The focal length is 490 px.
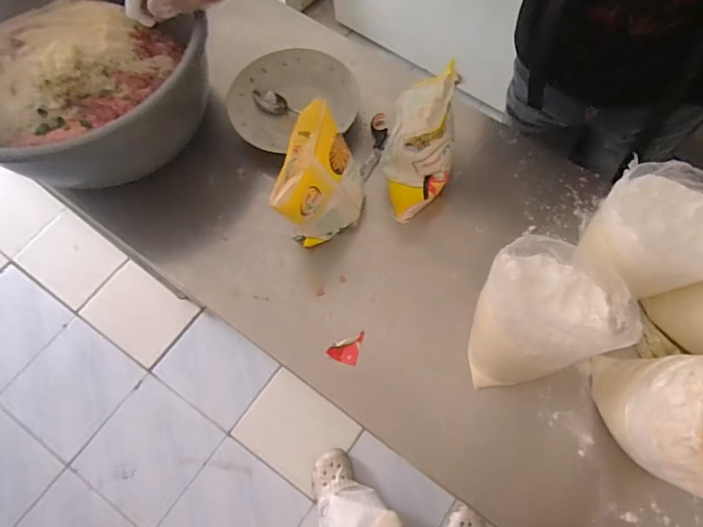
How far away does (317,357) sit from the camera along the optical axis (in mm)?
642

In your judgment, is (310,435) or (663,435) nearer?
(663,435)

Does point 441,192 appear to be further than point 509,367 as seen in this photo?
Yes

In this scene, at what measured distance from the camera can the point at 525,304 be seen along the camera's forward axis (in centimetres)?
49.9

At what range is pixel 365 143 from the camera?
0.794 m

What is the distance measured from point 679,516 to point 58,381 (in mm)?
1550

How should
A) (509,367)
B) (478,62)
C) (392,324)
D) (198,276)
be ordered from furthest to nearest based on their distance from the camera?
(478,62)
(198,276)
(392,324)
(509,367)

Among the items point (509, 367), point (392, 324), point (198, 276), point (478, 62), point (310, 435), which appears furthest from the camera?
point (478, 62)

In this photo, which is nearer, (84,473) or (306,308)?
(306,308)

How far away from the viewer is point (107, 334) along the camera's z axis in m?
1.520

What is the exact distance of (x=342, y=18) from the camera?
1.854m

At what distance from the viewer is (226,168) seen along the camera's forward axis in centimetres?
76.8

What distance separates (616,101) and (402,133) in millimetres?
348

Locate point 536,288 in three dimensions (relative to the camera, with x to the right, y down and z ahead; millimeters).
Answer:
(201, 27, 516)

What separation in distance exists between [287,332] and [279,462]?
84.2cm

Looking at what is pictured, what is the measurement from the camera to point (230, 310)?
0.689 metres

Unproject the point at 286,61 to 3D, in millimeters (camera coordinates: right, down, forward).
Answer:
(-100, -322, 793)

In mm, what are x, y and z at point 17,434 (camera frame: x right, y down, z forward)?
(-924, 477, 1481)

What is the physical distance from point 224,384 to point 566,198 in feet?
3.657

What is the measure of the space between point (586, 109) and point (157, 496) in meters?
1.378

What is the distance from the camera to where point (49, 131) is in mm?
690

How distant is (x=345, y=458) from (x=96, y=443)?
68.5cm

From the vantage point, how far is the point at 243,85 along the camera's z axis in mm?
784
